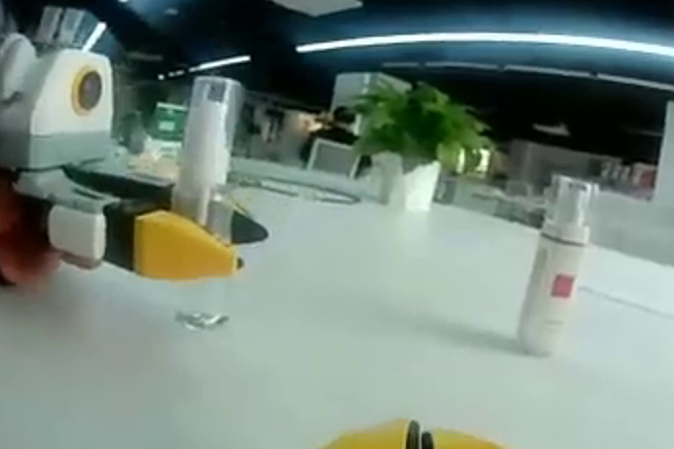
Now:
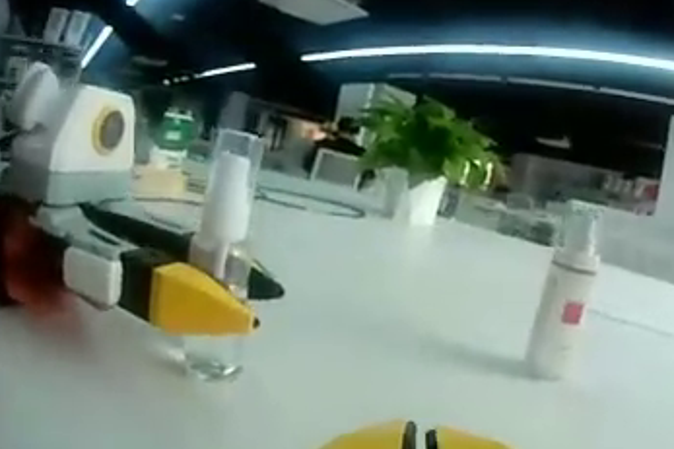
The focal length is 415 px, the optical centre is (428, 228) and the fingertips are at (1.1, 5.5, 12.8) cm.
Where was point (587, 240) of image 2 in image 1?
[576, 210]
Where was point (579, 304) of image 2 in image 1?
[569, 277]
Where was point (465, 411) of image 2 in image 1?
[456, 389]
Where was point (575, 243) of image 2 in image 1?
[564, 215]
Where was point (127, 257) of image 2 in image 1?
[110, 209]
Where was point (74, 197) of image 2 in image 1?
[56, 159]
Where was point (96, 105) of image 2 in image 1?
[73, 67]
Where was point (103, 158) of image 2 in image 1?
[82, 119]
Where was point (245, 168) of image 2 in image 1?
[223, 112]
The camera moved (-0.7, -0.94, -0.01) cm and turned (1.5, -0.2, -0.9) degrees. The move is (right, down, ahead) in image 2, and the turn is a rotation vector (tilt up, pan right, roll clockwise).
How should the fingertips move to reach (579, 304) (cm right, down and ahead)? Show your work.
Same point in image 1: (569, 277)
Lens distortion: too large to triangulate
Depth by eye ≈ 26.7 cm
Right of the camera ≈ 10.3 cm
Down from the camera ≈ 5.2 cm
Offset = (right, down, depth) − fingertips = (10.3, 5.2, 26.7) − (1.1, 5.5, 12.8) = (9.2, -0.3, 13.9) cm
Would the fingertips close on that exact spot? no
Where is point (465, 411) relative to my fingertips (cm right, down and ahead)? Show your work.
Same point in image 1: (456, 389)
Lens distortion: too large to triangulate
Depth by eye ≈ 21.4 cm
Right of the camera ≈ 2.0 cm
Down from the camera ≈ 10.1 cm
Offset = (right, down, depth) − fingertips = (2.0, 10.1, 21.4) − (1.1, 5.5, 12.8) = (0.9, 4.6, 8.6) cm
Would the fingertips close on that exact spot? no
